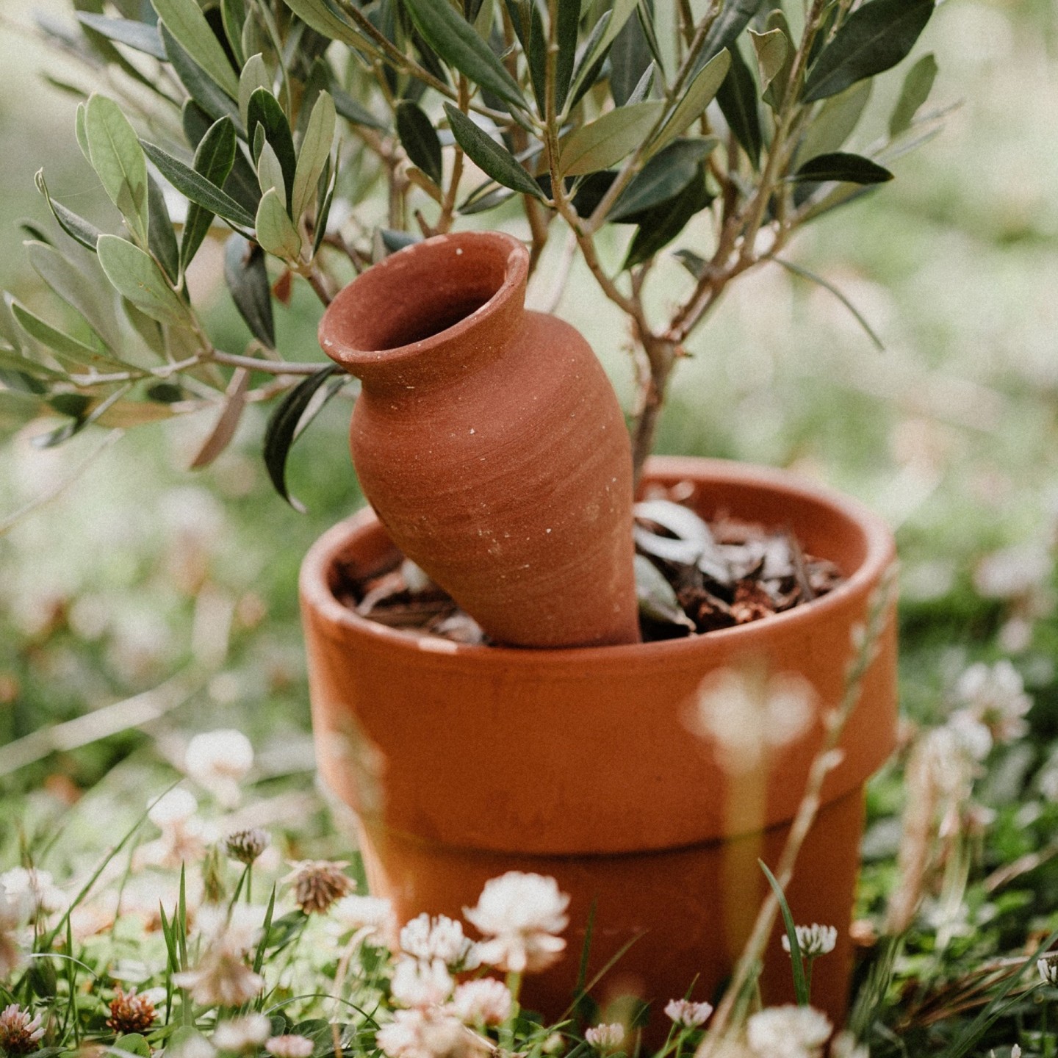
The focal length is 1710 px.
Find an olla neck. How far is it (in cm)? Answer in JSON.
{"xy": [430, 312], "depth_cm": 51.1}
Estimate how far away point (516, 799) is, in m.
0.506
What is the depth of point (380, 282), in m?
0.502
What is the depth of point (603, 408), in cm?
49.7
